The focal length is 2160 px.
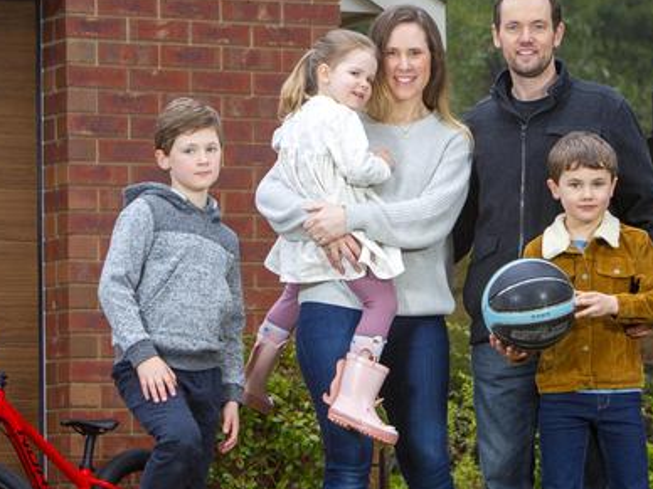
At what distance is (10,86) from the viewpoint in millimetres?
9361

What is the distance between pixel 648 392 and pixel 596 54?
52.3ft

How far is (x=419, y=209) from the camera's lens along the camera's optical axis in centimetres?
683

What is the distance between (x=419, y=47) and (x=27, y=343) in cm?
301

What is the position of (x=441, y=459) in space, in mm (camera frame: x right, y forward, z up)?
(365, 6836, -683)

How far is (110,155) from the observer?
9146mm

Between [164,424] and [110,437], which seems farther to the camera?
[110,437]

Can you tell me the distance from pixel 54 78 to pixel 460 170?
2.79 m

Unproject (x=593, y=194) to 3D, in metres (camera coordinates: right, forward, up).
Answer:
(0.83, 6.69, 0.16)

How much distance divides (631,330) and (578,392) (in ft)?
0.85

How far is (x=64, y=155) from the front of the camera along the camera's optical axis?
360 inches

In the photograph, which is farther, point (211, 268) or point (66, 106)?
point (66, 106)

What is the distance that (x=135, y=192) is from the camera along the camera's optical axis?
295 inches

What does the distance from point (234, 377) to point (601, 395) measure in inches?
56.0

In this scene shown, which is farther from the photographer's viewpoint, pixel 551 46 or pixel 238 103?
pixel 238 103

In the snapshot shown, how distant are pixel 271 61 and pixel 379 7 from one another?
944mm

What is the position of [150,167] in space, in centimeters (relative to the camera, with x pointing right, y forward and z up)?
(-75, 918, 33)

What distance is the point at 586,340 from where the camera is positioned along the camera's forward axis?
675 cm

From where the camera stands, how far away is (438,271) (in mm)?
6989

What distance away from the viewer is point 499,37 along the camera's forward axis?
23.3 ft

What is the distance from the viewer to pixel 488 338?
6993 mm
